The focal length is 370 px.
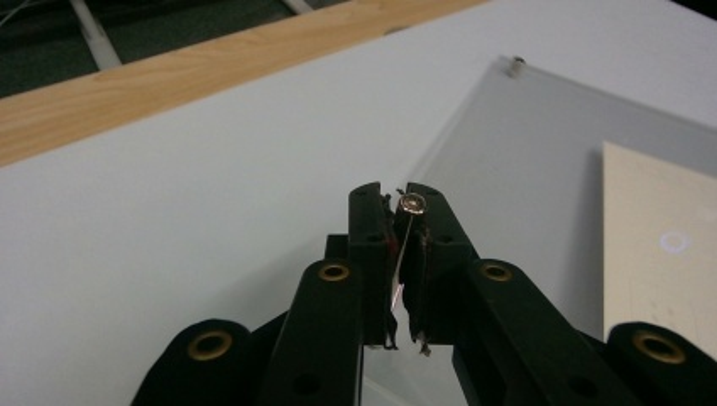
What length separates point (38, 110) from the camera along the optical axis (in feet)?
0.758

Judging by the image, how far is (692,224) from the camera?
0.612ft

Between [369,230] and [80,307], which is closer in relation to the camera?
[369,230]

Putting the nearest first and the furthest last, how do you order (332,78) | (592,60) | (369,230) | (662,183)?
(369,230) → (662,183) → (332,78) → (592,60)

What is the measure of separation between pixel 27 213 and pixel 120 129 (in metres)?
0.061

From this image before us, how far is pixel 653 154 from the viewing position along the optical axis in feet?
0.692

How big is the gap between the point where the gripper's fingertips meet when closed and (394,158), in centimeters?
9.8

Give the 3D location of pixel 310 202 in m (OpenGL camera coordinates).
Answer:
(-0.023, 0.000, -0.182)

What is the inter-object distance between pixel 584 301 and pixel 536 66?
18.6cm

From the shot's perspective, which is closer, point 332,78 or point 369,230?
point 369,230

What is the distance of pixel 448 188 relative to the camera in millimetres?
194

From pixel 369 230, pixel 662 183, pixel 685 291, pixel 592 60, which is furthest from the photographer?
pixel 592 60

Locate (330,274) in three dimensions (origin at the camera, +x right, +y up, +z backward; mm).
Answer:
(-5, -15, -74)

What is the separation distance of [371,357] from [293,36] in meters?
0.268

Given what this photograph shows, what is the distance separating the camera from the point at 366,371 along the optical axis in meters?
0.128

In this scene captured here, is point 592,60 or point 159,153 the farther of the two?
point 592,60

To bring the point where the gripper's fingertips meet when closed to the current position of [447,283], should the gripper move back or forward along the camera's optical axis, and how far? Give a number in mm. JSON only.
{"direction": "back", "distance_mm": 33}

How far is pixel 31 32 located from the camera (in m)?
1.301

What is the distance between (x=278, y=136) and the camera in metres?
0.208

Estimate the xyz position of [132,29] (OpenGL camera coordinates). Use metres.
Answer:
(-0.844, 0.651, -1.368)

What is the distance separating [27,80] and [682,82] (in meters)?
1.596

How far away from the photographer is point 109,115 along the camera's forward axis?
23.3 cm

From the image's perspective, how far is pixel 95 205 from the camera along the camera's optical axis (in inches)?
6.76

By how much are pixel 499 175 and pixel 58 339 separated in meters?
0.213

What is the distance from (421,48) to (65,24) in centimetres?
165.3

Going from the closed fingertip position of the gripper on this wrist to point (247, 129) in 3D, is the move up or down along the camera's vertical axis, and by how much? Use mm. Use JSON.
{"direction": "up", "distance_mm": 48}

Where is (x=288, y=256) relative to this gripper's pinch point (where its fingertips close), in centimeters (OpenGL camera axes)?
(-4.1, -1.7, -5.1)
